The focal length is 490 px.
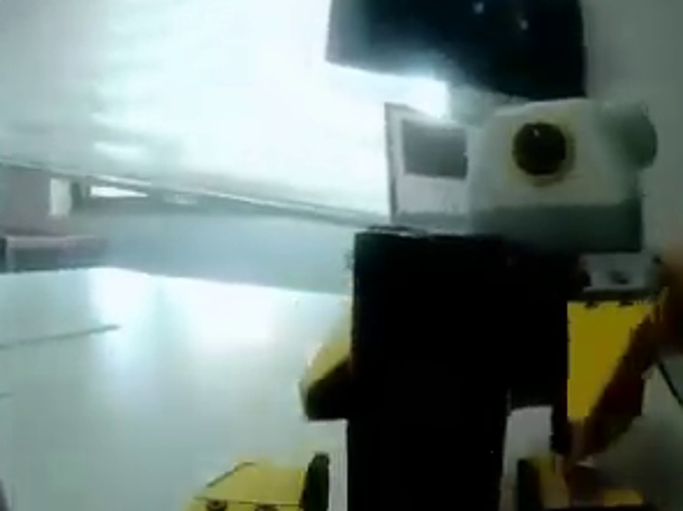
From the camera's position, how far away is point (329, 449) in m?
0.271

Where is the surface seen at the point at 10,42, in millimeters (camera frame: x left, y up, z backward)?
(2051, 1251, -2273)

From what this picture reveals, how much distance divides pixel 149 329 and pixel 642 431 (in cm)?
52.3

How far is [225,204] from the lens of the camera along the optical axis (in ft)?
5.213

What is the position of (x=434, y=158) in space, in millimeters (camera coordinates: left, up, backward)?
(-200, 213, -1044)

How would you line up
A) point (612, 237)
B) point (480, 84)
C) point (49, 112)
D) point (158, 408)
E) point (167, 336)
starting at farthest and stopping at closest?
point (49, 112)
point (480, 84)
point (167, 336)
point (158, 408)
point (612, 237)

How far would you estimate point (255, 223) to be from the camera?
154.2 cm

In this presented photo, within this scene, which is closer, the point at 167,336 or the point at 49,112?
the point at 167,336

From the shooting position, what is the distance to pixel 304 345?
1.758 feet

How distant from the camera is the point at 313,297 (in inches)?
34.54

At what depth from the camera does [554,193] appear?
0.186m

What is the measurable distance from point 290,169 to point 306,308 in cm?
81.7

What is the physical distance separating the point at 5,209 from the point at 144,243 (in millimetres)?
1175

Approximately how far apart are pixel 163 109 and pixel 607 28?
4.992 ft

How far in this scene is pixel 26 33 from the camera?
7.206 feet

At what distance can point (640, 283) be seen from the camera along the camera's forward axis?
0.150 metres

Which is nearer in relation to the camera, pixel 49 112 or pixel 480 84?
pixel 480 84

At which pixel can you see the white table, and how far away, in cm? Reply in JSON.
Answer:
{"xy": [105, 384], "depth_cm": 35.5}
